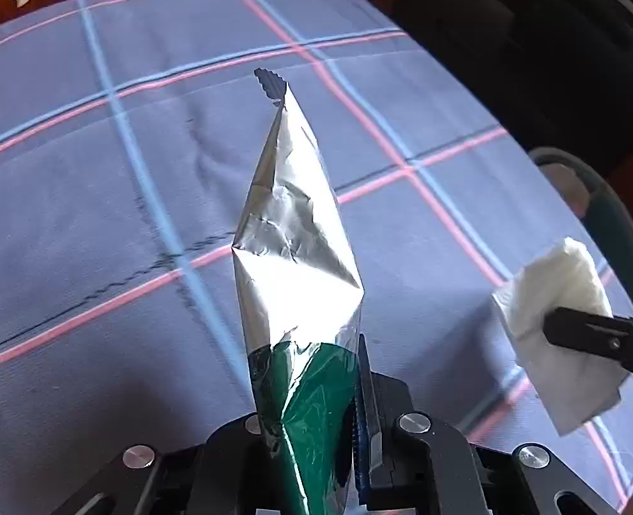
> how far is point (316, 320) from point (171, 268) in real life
Just about 5.4 inches.
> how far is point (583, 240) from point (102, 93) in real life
Just about 15.9 inches.
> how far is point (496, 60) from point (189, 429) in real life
Just about 30.3 inches.
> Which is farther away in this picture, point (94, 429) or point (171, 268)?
I think point (171, 268).
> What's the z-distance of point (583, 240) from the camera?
Approximately 11.0 inches.
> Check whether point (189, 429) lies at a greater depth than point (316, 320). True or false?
True
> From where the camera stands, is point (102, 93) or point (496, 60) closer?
Point (102, 93), by the look of it.
